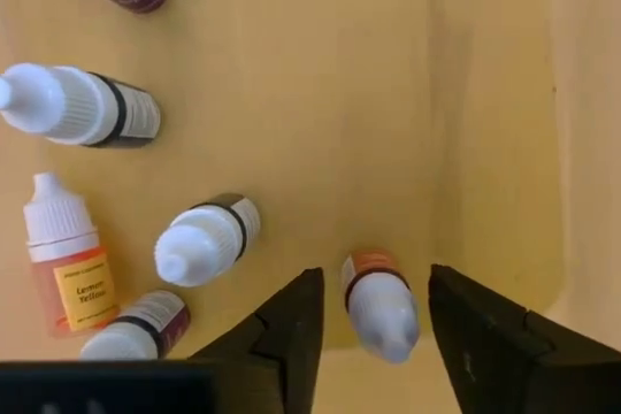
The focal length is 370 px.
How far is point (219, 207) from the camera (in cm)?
10.2
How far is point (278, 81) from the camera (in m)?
0.116
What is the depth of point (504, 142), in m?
0.121
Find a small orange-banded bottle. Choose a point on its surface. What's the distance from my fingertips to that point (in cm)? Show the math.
Where the fingertips would meet: pixel (373, 275), depth ~ 11.0 cm
Small orange-banded bottle: pixel (71, 270), depth ~ 11.2 cm
Ahead = object depth - fingertip depth = 11.2 - 11.0 = 0.2 cm
Right of the fingertips ~ -9.1 cm
Down from the fingertips ~ -0.1 cm
Straight-line distance = sqrt(ahead**2 + right**2 + down**2) = sqrt(0.2**2 + (-9.1)**2 + (-0.1)**2) = 9.1 cm
